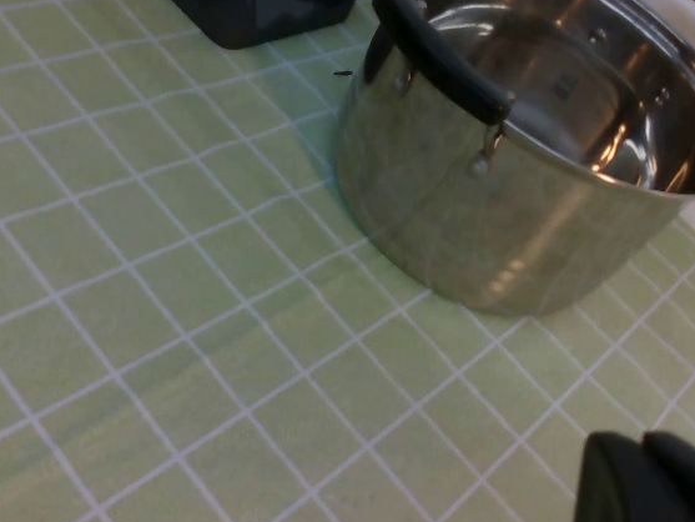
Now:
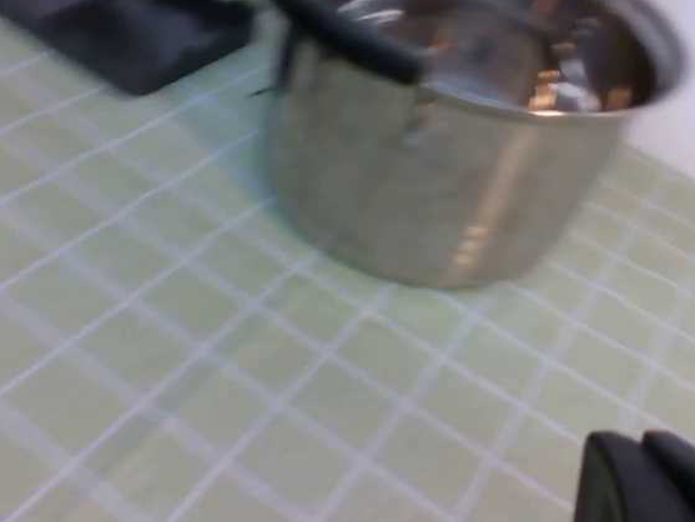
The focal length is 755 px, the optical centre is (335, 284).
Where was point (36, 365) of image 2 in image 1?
[94, 278]
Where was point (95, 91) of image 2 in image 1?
[194, 32]
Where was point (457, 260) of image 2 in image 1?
[493, 286]
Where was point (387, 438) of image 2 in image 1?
[391, 432]
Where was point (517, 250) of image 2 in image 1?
[551, 291]
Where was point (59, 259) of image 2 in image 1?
[133, 184]
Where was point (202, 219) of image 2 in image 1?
[269, 182]
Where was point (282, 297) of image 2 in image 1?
[326, 276]
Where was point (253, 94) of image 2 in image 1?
[338, 73]
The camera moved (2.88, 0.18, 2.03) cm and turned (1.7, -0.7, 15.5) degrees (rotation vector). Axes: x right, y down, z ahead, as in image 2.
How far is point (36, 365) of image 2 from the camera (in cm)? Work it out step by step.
In image 1: (94, 278)
Lens distortion: small
Without the rotation = (94, 278) rotated by (-1.7, 0.7, -15.5) degrees = (114, 363)
Shift in x = 114 - 36 = 78 px
Pixels from centre = 114 - 335 = -221 px
Depth = (focal length × move right - pixels from centre × move ahead) / shift = (755 × 2.88 - (-221) × 2.03) / 78 = (2174.4 - (-448.63)) / 78 = 2623.03 / 78 = 33.6 cm
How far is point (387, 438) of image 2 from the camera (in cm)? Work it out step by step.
In image 1: (391, 432)
Lens distortion: small
Without the rotation = (391, 432) rotated by (-1.7, 0.7, -15.5) degrees = (441, 434)
Shift in x = 441 - 387 = 54 px
Pixels from centre = 441 - 335 = 106 px
Depth = (focal length × move right - pixels from centre × move ahead) / shift = (755 × 2.88 - 106 × 2.03) / 54 = (2174.4 - 215.18) / 54 = 1959.22 / 54 = 36.3 cm
